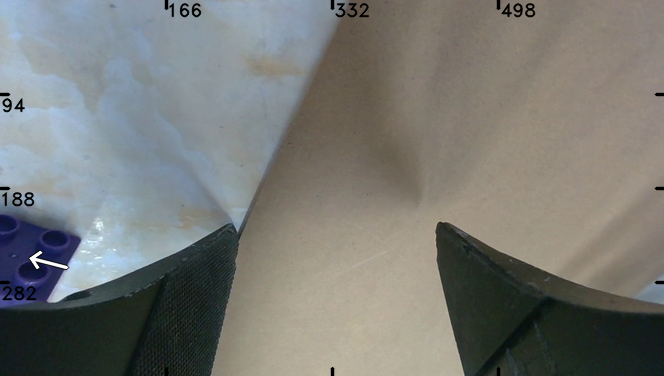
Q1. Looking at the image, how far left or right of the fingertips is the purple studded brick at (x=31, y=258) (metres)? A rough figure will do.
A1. 0.11 to the left

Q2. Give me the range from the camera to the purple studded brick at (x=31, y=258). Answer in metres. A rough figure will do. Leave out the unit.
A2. 0.12

